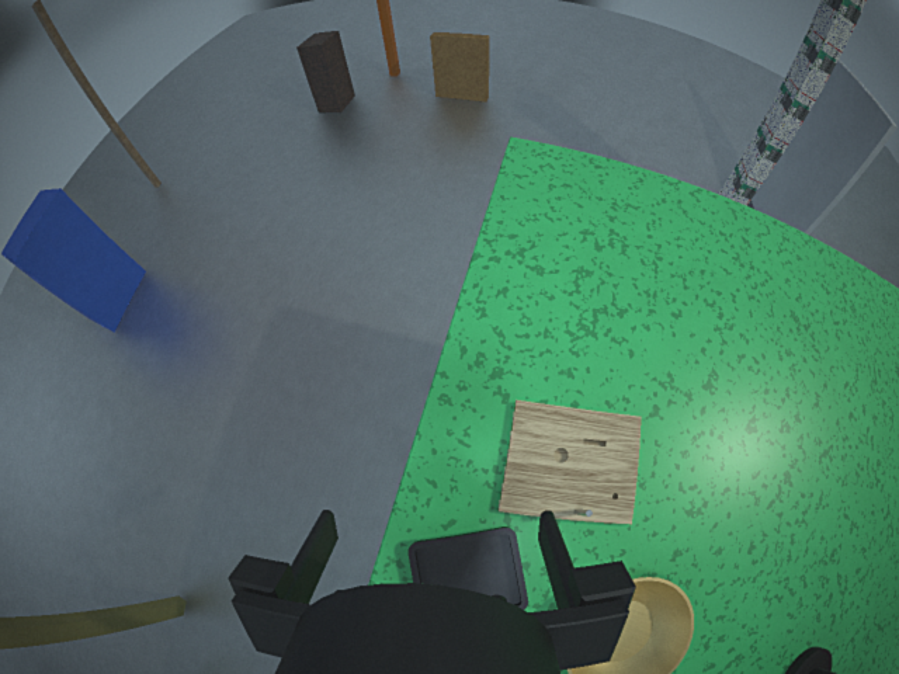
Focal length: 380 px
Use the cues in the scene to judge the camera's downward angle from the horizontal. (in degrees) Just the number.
66
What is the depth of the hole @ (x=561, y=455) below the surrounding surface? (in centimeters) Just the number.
0.6
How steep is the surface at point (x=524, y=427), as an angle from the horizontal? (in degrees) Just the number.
0
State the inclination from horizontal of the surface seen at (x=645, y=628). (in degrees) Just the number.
2
